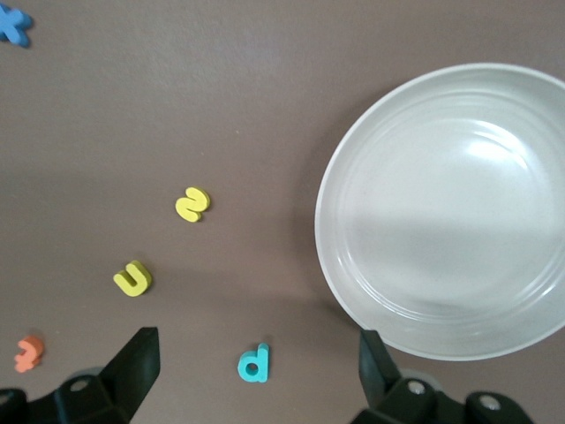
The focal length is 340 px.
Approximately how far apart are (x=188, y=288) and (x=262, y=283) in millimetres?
61

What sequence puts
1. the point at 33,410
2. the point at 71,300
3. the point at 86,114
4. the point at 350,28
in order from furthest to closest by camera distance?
the point at 71,300, the point at 86,114, the point at 350,28, the point at 33,410

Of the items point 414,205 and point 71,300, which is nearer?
point 414,205

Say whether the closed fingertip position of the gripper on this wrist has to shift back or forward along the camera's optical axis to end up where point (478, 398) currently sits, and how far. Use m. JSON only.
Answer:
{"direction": "back", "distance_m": 0.066}

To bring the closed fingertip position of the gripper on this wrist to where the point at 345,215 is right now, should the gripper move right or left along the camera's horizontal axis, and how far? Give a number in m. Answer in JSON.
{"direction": "right", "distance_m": 0.055}

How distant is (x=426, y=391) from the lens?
101 mm

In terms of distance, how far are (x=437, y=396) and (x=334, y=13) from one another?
229 mm

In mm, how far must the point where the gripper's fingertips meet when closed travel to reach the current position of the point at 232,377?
152

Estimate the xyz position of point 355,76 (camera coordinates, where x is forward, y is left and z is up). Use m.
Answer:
(0.235, -0.049, 0.095)

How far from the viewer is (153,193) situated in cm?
26.3

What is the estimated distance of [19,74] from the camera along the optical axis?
0.828 ft

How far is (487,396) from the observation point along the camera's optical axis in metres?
0.097

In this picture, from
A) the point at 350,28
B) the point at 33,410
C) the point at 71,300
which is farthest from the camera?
the point at 71,300

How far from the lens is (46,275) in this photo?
28.3 cm

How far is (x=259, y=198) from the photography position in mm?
257

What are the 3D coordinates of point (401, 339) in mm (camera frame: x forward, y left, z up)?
(250, -86, -93)

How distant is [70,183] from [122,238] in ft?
0.193

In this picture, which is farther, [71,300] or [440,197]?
[71,300]

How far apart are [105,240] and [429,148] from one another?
10.08 inches

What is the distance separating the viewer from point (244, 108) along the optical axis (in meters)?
0.245

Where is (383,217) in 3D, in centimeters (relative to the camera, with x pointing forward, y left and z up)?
(24.8, -7.2, -0.3)

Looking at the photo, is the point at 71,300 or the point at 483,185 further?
the point at 71,300

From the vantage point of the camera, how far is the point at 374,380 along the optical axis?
0.398 ft

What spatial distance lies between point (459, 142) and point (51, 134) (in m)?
0.300

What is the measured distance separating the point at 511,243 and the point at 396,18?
0.579 feet

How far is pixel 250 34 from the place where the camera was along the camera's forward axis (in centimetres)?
23.5

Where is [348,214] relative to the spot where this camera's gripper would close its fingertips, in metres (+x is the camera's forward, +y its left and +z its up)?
(0.082, -0.057, 0.059)
